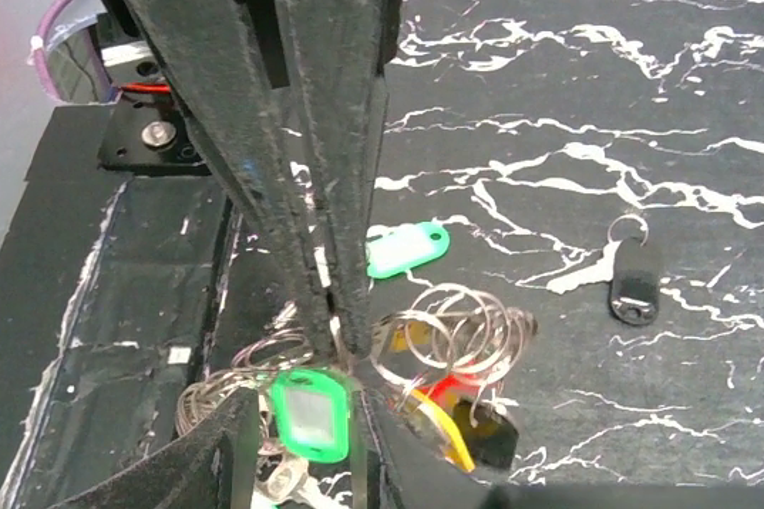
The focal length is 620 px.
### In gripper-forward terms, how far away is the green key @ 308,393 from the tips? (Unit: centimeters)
0.8cm.

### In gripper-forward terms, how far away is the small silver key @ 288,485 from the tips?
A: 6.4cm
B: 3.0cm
B

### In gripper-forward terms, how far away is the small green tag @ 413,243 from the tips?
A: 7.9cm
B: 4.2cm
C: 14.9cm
C

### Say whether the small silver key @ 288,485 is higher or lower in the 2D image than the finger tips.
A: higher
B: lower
B

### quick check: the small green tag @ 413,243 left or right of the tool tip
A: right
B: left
A

